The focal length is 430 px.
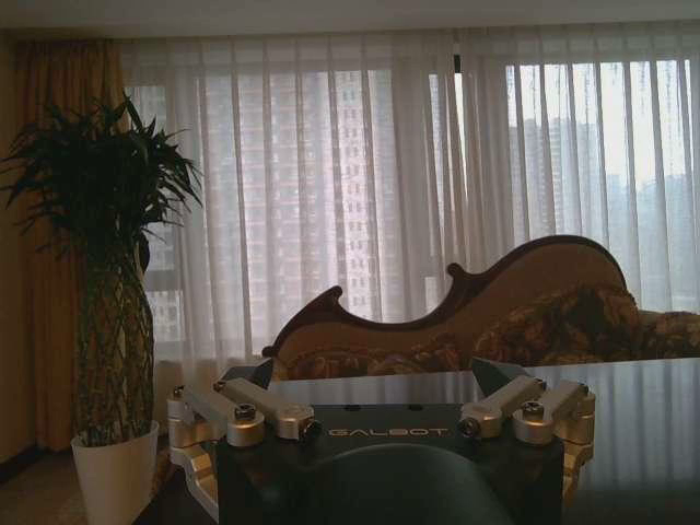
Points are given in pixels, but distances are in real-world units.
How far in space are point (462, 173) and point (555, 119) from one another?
668 mm

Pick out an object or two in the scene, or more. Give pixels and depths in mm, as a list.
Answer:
- tabletop (623, 406): 525 mm

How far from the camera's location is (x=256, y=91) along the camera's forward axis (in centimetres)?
251.1

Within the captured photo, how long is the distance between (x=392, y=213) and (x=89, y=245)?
1.556 meters

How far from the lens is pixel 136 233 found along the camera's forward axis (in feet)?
6.017

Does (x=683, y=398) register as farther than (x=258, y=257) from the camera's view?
No

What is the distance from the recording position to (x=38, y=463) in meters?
2.303

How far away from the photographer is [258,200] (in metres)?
2.520

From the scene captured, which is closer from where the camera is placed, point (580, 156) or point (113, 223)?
point (113, 223)

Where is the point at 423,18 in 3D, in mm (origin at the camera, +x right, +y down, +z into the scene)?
(383, -1323, 2260)

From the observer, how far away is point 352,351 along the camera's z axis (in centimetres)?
174.1

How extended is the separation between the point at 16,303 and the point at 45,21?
1445 mm

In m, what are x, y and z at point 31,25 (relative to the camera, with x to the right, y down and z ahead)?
(-1.609, -1.219, 2.150)

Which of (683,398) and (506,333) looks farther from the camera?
(506,333)

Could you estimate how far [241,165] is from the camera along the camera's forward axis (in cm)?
251.1

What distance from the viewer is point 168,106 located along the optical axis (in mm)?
2511

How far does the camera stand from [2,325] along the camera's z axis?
217.8cm

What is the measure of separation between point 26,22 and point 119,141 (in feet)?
3.605
